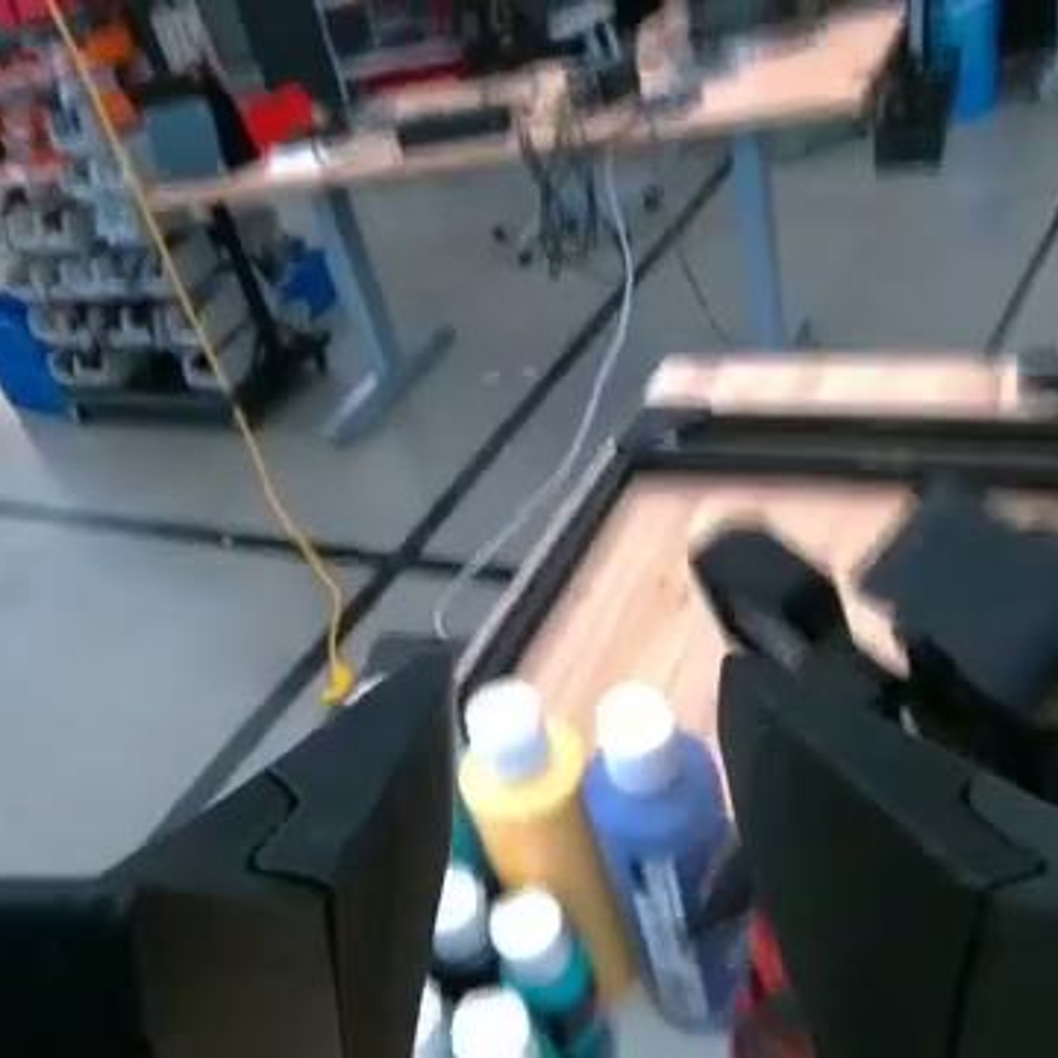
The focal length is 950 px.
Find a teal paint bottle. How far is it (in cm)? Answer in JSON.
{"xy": [542, 956], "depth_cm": 33.4}
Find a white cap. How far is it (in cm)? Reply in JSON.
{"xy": [633, 709], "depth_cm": 32.7}
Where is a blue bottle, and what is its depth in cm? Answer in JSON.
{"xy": [653, 777], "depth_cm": 32.4}
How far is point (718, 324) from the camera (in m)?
2.81
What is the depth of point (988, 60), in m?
3.46
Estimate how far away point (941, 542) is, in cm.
20.9
